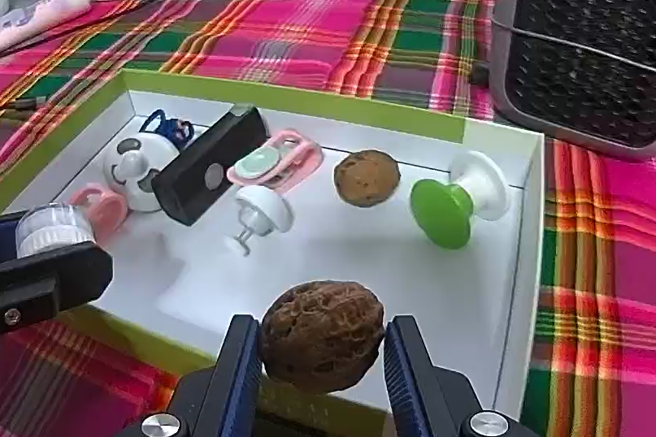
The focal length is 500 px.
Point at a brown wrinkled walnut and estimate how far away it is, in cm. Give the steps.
Pixel: (319, 343)
Opposite edges: (260, 337), (382, 337)
Apparent size = 382 - 260 = 122 px
Real size ≈ 2.8 cm
Distance = focal length * real size / apparent size = 500 * 2.8 / 122 = 11.5 cm
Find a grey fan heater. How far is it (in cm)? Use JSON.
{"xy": [603, 13], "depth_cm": 19.8}
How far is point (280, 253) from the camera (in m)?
0.216
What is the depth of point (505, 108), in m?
0.264
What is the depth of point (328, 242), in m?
0.219
